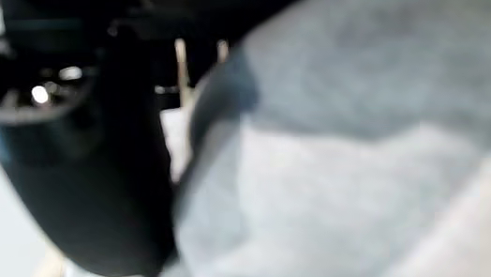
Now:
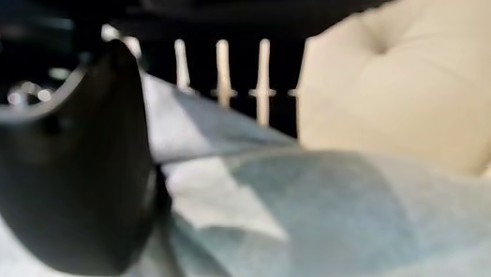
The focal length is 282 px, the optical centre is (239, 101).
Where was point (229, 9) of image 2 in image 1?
on the gripper
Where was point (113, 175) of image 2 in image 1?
on the gripper
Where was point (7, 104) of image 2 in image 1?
on the gripper
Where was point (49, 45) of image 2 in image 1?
on the gripper
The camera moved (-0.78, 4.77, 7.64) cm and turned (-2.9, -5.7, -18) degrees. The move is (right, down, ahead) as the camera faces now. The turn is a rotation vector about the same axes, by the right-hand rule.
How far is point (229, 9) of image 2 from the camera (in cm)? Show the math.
Same point in image 1: it moves with the camera, so can't triangulate
Estimated depth ~ 6.2 cm
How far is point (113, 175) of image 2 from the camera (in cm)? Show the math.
Same point in image 1: it moves with the camera, so can't triangulate
Estimated depth ~ 6.3 cm
